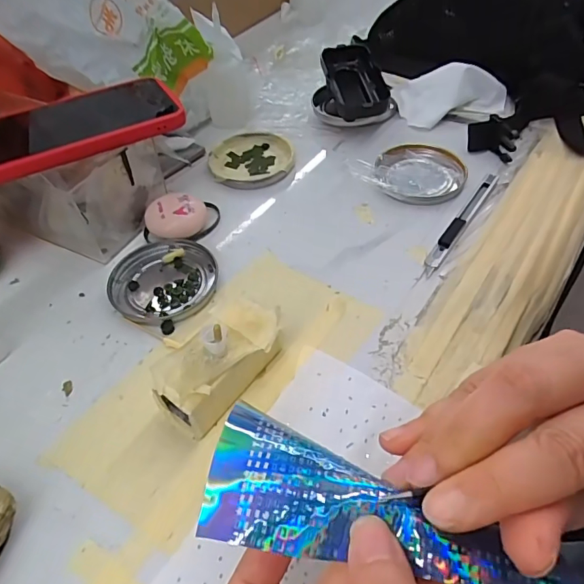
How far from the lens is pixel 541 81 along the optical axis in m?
0.454

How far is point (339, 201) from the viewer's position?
398mm

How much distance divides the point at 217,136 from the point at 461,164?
0.255 m

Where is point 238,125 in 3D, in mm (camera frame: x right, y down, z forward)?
(-58, -181, 505)

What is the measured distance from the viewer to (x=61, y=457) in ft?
0.873

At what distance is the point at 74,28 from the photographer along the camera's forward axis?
16.29 inches

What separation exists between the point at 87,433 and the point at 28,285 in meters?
0.147

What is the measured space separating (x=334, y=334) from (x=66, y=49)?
35.6 cm

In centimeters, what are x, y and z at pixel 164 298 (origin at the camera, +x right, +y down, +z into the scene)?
(-9.2, 0.4, 33.8)

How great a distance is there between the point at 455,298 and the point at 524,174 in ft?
0.535

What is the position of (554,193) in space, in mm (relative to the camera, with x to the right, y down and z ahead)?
(219, -82, 387)

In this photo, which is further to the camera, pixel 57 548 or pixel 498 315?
pixel 498 315

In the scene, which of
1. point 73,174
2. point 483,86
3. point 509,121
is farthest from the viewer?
point 483,86

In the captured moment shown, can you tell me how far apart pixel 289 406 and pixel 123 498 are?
0.337ft

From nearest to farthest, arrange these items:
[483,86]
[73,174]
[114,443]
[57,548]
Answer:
[57,548] → [114,443] → [73,174] → [483,86]

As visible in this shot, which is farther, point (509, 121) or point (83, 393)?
point (509, 121)

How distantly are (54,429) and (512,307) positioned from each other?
30.3 cm

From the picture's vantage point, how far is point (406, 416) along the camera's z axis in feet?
0.886

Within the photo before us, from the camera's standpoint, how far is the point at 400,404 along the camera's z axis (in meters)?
0.275

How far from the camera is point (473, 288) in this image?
32.6 cm

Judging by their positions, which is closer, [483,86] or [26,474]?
[26,474]

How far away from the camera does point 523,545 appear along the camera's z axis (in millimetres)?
132

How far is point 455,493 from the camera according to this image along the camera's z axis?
141 mm
